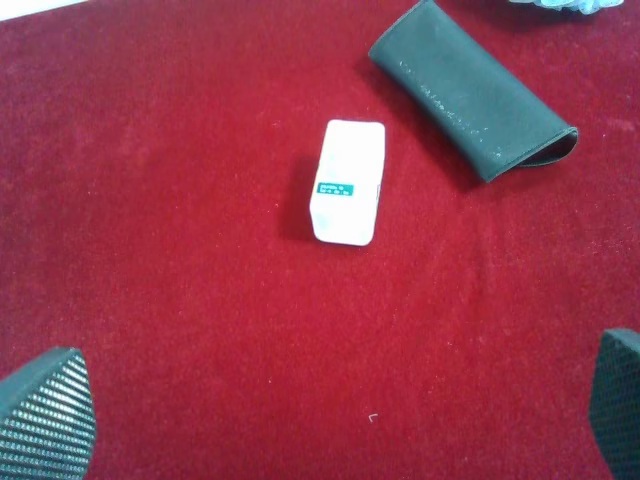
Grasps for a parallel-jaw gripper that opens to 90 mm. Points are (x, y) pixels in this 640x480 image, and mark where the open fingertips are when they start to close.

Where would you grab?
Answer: [[306, 186], [394, 196]]

